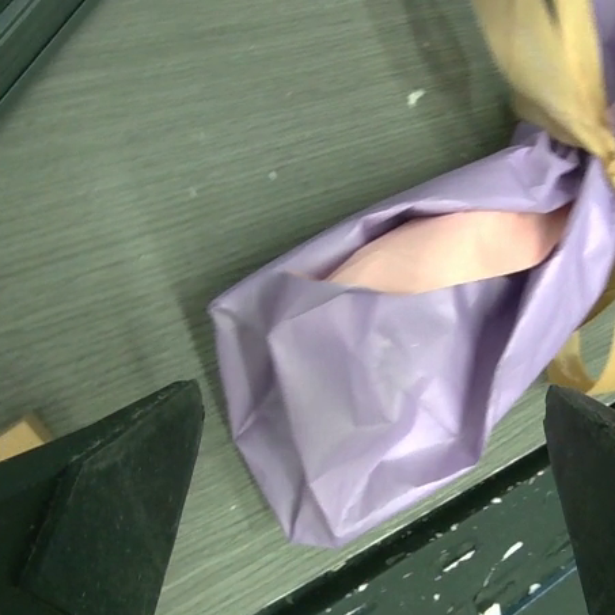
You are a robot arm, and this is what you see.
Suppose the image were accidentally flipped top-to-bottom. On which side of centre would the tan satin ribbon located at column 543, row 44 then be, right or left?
right
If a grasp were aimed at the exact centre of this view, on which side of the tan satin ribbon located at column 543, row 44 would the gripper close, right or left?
left
